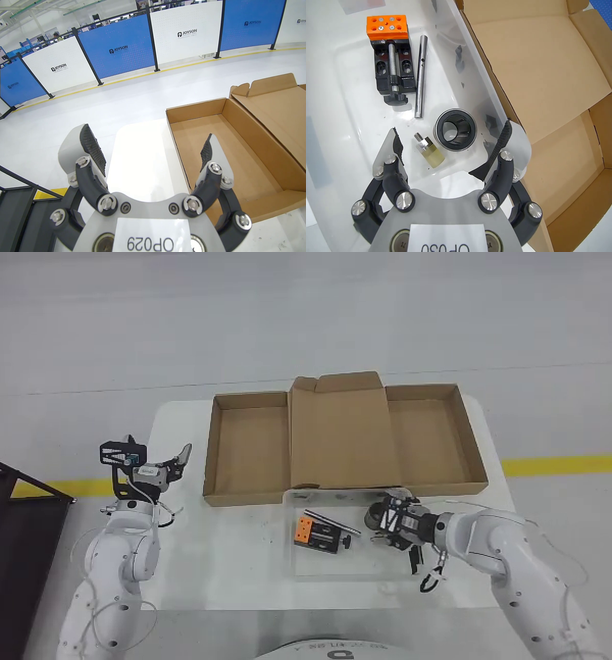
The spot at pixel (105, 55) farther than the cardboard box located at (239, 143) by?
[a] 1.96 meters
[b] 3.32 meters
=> [a] 1.96 meters
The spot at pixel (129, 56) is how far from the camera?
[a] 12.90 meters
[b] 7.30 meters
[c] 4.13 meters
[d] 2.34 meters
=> [d] 2.34 meters
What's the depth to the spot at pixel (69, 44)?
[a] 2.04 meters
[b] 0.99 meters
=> [a] 2.04 meters
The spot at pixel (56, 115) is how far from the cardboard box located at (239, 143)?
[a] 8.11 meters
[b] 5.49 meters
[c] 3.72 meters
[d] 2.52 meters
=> [d] 2.52 meters
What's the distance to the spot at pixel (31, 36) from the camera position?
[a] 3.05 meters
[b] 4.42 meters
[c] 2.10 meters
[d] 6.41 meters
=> [a] 3.05 meters
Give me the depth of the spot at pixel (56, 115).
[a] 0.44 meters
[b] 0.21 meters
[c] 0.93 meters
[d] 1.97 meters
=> [d] 1.97 meters
